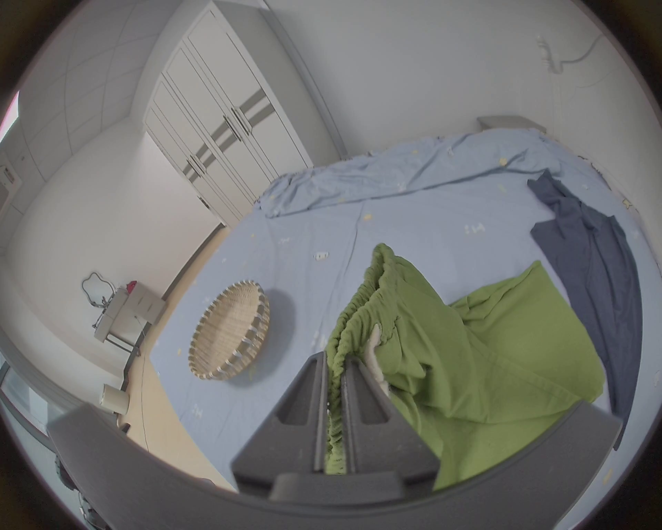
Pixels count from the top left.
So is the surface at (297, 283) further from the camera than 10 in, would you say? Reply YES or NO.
YES

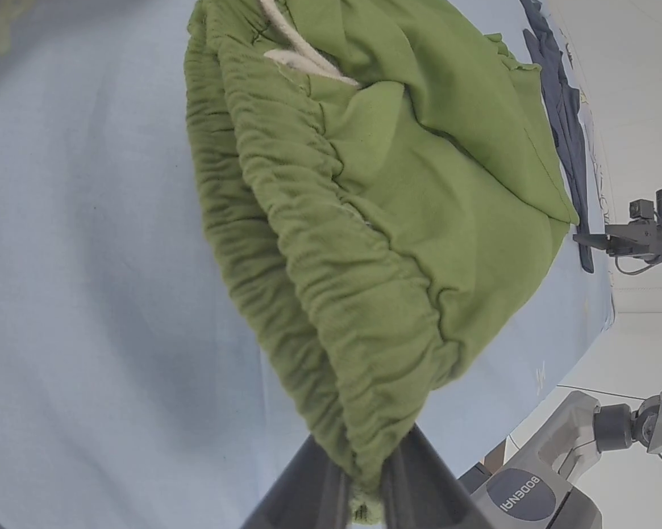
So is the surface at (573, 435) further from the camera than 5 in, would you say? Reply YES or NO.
YES

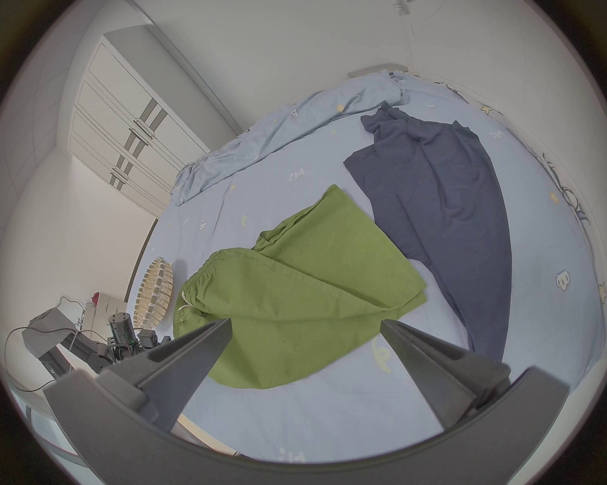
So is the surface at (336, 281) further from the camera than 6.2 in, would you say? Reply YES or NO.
YES

